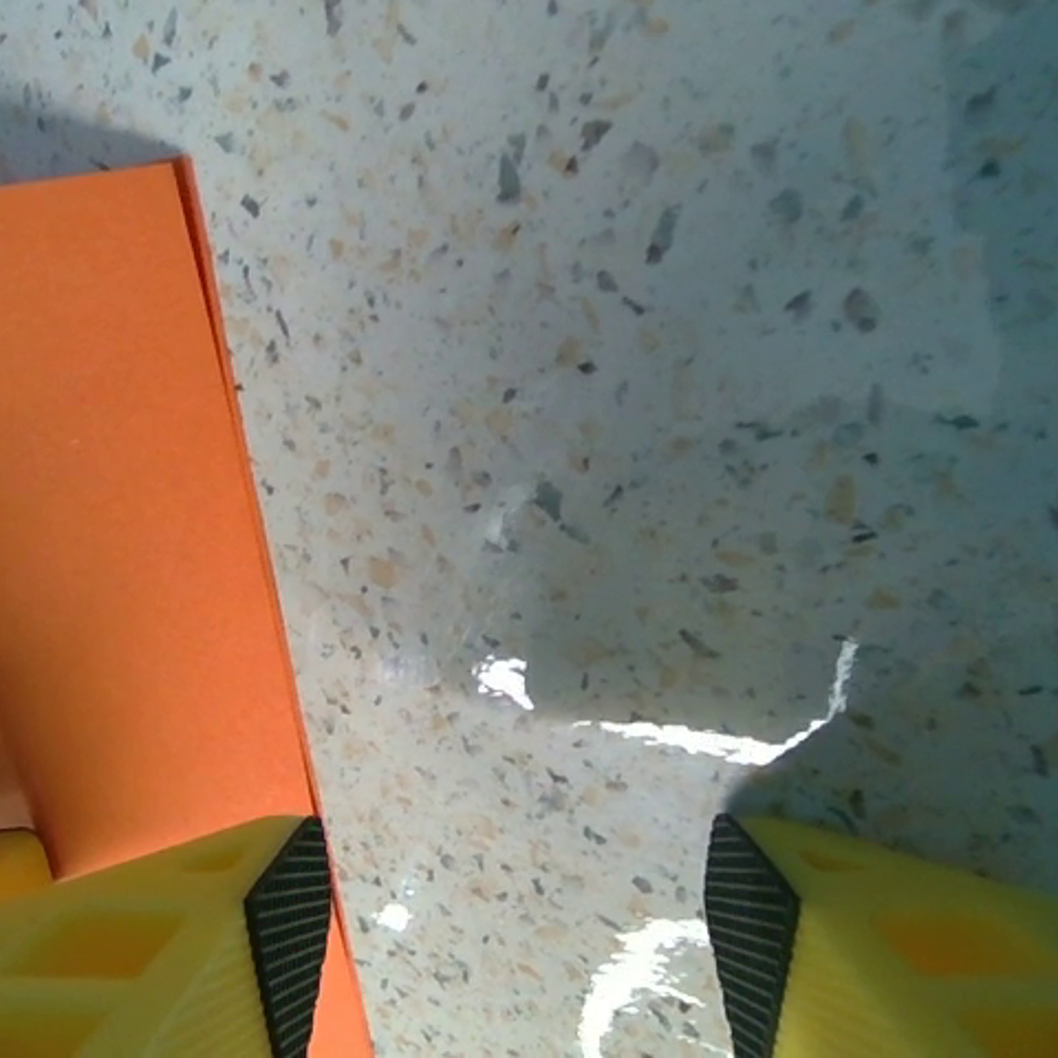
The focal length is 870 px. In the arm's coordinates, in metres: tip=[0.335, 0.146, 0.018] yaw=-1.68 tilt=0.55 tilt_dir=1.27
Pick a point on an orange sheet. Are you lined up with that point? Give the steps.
Orange sheet: pixel (29, 527)
Going straight down, the gripper lands at: (570, 797)
Offset right in the picture ~ -0.084 m
Offset up in the picture ~ 0.023 m
Picture right, in the arm's axes = (cos(yaw), sin(yaw)) = (cos(-1.68), sin(-1.68)) = (-0.109, -0.994)
Picture up, in the arm's axes = (-sin(yaw), cos(yaw)) = (0.994, -0.109)
Move = offset right * picture right + offset up * picture up = -0.084 * (-0.109, -0.994) + 0.023 * (0.994, -0.109) = (0.032, 0.081) m
Goal = tip + move = (0.335, 0.146) + (0.032, 0.081) = (0.367, 0.227) m
Length of the move = sqrt(0.032**2 + 0.081**2) = 0.087 m
Lined up (within 0.02 m)? 0.087 >= 0.02, so no
